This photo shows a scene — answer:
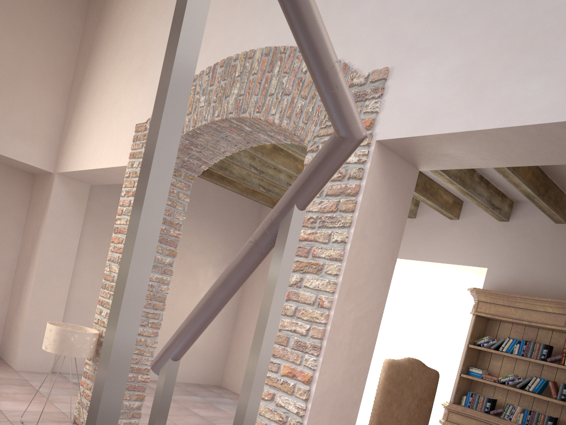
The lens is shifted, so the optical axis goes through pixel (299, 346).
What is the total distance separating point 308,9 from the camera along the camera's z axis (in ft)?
2.39

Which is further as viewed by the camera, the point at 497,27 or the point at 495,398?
the point at 495,398

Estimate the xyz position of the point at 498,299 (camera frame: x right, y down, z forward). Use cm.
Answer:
(179, -43, 451)

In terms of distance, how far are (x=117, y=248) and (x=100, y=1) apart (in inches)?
117

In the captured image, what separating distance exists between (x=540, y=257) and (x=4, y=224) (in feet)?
19.3

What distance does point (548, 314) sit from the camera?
4226 mm

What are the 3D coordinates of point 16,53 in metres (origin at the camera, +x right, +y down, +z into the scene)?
(-2.88, -2.97, 5.09)

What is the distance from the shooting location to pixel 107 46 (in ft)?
16.0

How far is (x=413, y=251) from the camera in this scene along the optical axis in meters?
5.57

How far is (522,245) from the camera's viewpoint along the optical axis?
4.73 m

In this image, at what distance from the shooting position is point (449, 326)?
8.38 m

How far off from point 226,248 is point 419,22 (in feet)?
17.4

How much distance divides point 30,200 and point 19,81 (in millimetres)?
1354

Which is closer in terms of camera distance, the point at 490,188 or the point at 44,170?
the point at 490,188

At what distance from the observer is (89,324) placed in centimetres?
617

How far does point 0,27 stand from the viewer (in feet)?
16.3

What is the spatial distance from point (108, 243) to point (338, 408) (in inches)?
182

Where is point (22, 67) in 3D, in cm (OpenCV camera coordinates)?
(-285, -286, 515)

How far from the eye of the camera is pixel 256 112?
301 cm

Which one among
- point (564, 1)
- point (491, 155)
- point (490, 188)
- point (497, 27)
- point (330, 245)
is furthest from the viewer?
point (490, 188)

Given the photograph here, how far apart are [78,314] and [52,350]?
7.84ft

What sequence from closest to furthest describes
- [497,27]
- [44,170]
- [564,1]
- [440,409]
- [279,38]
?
[564,1] → [497,27] → [279,38] → [44,170] → [440,409]
